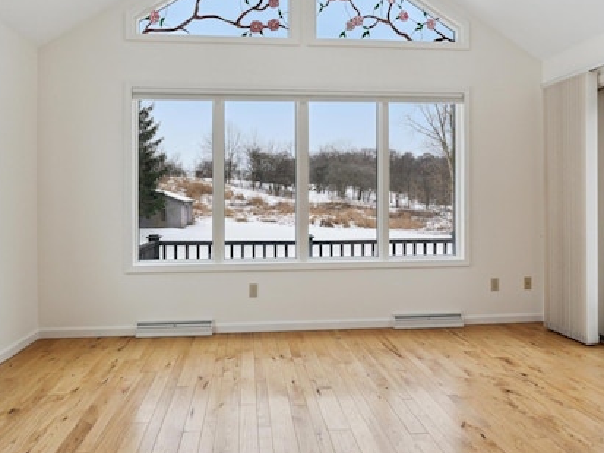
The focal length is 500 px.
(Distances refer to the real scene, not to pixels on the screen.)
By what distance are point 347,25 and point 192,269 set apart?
260cm

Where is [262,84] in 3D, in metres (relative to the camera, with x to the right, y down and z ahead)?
(-0.35, -1.26, 4.36)

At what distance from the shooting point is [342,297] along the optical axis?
14.7 feet

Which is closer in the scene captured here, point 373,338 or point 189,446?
point 189,446

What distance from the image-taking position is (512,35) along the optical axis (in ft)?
14.9

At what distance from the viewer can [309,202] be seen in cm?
455

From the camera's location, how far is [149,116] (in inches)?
170

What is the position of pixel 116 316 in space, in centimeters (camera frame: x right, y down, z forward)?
(-161, 78, 426)

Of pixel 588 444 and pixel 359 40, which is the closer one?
pixel 588 444

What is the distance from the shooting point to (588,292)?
402cm

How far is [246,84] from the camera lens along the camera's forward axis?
4346 mm

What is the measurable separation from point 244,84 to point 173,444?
3055mm

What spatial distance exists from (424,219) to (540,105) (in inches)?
59.3

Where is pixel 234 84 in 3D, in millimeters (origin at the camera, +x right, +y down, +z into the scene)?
(-593, -1254, 4333)

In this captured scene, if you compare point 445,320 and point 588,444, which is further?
point 445,320

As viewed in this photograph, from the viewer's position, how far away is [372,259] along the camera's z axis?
15.1 feet

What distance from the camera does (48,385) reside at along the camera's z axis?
3099 mm

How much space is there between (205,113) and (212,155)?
0.38 metres

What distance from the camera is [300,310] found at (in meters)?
4.45

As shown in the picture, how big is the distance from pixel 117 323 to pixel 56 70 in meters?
2.22

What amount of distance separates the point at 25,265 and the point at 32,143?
3.29ft
